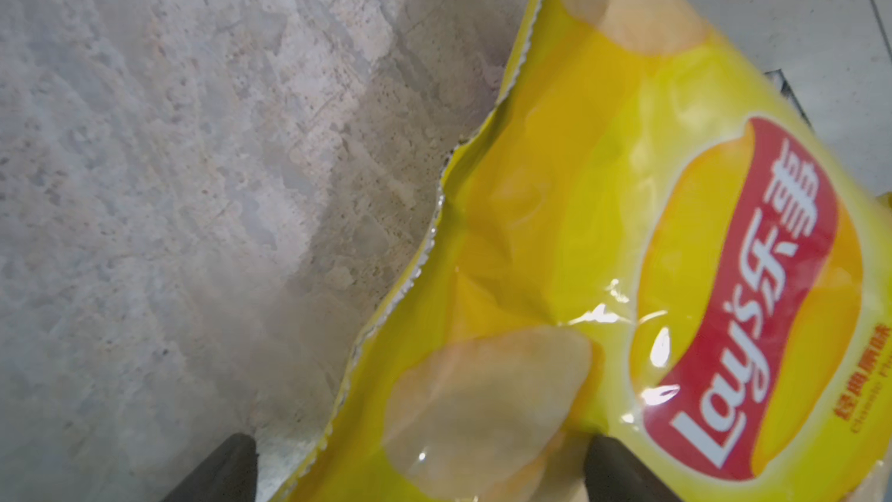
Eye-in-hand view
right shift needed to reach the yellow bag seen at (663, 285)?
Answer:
Yep.
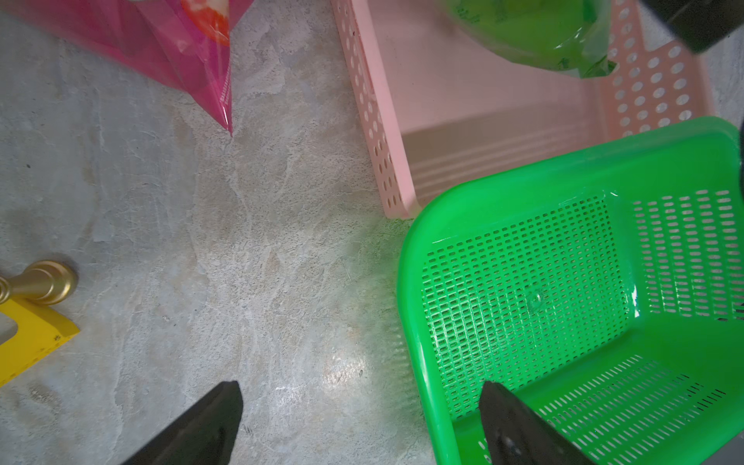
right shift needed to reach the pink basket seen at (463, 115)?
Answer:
Yep.
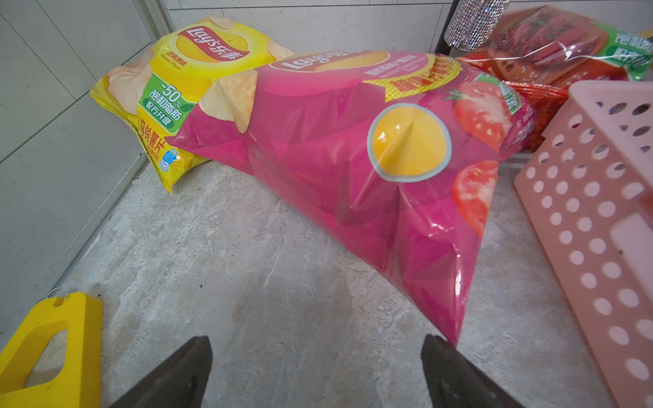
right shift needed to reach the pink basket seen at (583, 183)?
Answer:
Yep.
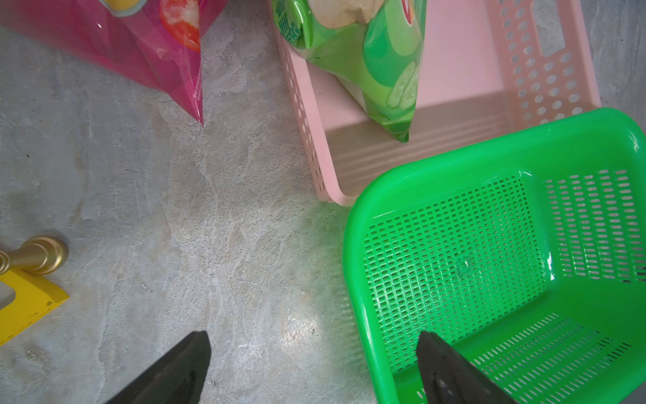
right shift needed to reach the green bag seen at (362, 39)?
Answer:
Yep.
